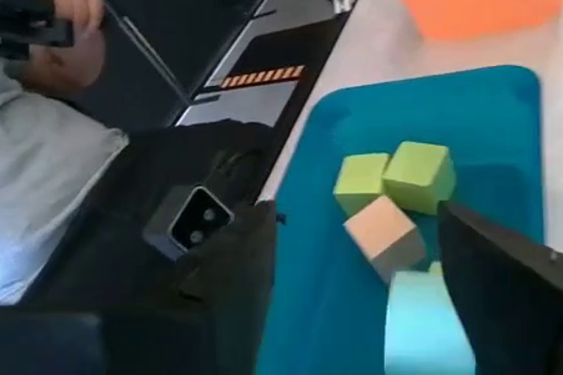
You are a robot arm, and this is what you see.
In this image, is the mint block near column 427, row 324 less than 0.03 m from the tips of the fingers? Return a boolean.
false
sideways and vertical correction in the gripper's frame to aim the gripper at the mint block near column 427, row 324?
right: 0.031 m / down: 0.057 m
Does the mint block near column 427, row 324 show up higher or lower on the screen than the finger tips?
lower
